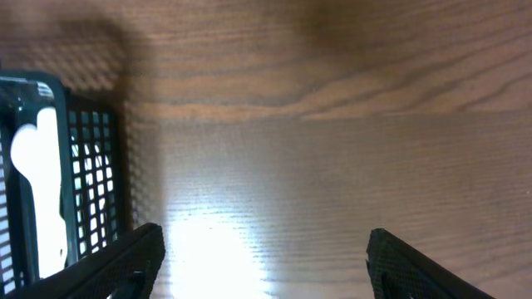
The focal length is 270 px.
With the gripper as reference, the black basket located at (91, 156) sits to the left.
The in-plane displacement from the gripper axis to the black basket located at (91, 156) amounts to 5.4in left and 0.9in down.
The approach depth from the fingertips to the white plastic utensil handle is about 6.3in.
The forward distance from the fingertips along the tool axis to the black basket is 4.6in.
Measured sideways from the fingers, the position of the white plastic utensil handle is 8.5in left.
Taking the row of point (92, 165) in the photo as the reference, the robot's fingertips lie below it.
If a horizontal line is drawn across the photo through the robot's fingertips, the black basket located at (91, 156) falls above it.
